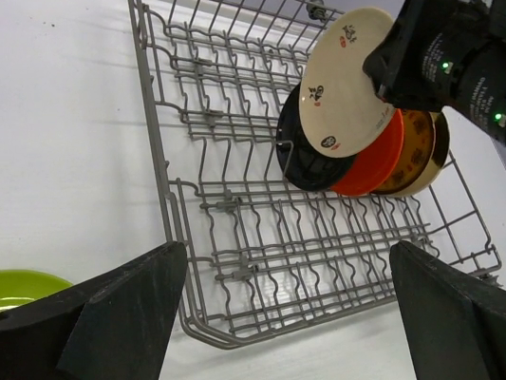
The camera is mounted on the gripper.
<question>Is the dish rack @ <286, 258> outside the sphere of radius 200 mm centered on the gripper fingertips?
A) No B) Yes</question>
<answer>B</answer>
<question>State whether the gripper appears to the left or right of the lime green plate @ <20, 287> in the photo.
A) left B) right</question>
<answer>B</answer>
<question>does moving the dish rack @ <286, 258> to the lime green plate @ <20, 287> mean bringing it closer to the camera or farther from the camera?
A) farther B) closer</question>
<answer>B</answer>
